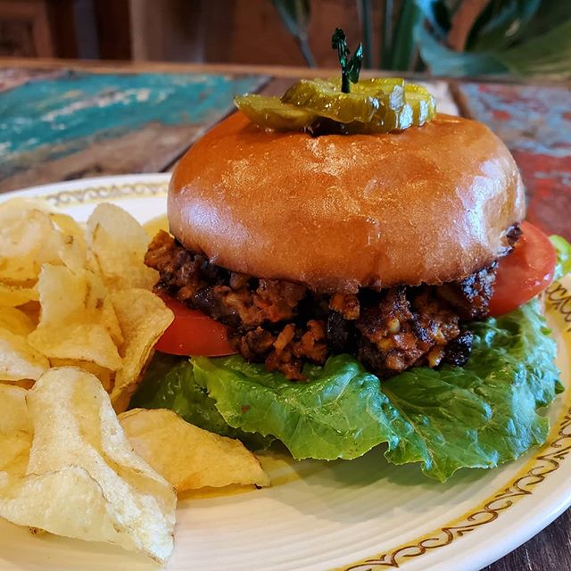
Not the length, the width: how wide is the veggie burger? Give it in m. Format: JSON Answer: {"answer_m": 0.134}
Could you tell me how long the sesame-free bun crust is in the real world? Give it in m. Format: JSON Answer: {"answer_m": 0.103}
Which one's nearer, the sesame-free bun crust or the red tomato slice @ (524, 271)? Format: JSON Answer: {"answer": "sesame-free bun crust"}
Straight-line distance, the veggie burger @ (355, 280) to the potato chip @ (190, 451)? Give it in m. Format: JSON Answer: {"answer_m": 0.070}
